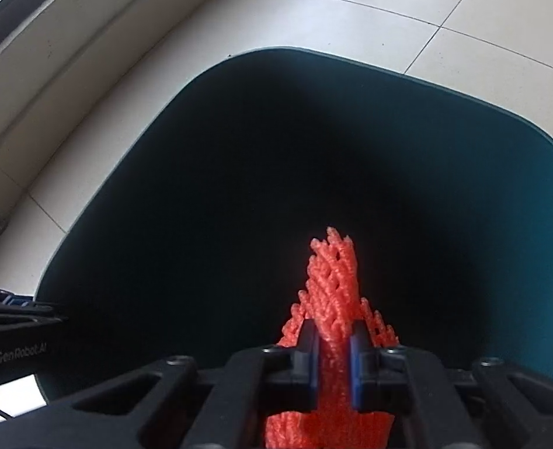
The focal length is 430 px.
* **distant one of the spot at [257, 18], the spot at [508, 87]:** The spot at [257, 18]
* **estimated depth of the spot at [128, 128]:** 67 cm
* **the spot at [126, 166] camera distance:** 23 cm
